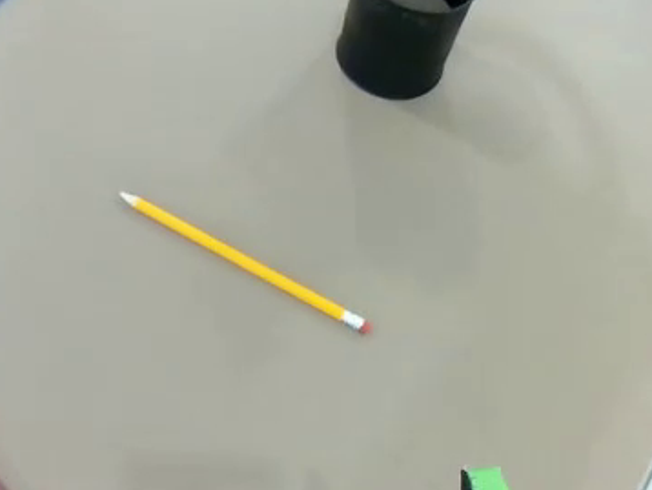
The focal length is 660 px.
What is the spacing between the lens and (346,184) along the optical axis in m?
0.449

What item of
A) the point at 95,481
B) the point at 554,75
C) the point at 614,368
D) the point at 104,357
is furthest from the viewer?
the point at 554,75

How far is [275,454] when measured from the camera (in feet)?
1.244

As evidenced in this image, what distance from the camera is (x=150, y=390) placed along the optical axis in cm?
38.4

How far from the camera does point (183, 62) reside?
47.1cm

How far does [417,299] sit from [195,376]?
15.0 cm

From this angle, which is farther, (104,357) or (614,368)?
(614,368)

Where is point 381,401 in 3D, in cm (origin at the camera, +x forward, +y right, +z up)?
(39.8, 3.5, -9.6)

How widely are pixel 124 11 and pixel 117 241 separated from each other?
0.196 meters

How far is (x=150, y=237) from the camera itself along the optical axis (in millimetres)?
419

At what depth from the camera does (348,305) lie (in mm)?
419

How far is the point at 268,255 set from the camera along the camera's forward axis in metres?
0.424

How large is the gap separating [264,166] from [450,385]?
19.0 centimetres

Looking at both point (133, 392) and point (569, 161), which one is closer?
point (133, 392)

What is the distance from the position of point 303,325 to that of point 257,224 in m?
0.073

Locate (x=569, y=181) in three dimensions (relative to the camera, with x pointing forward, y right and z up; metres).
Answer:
(0.473, 0.182, 0.050)

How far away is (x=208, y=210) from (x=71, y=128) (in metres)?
0.120

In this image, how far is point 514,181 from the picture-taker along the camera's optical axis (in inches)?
18.37

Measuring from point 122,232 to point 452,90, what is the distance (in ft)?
0.861

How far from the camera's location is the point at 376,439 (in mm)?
389

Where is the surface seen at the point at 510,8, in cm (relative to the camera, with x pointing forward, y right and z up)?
(53.0, 15.9, 20.4)

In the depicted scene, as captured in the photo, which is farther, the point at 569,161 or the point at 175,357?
the point at 569,161

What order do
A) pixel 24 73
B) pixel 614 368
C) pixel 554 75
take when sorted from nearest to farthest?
1. pixel 614 368
2. pixel 24 73
3. pixel 554 75
